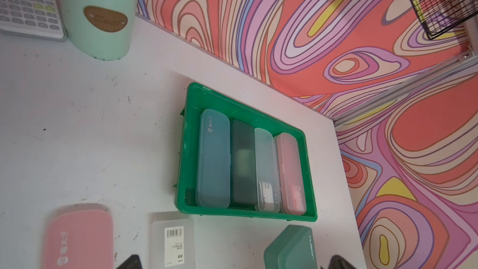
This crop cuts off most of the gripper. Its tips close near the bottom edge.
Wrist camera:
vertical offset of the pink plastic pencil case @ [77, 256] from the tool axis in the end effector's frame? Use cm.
Down 13.6 cm
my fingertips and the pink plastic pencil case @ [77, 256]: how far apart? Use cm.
About 27.1 cm
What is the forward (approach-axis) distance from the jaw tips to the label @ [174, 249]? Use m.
About 0.156 m
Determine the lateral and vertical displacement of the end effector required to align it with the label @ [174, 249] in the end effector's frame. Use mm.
Left 97 mm / down 180 mm
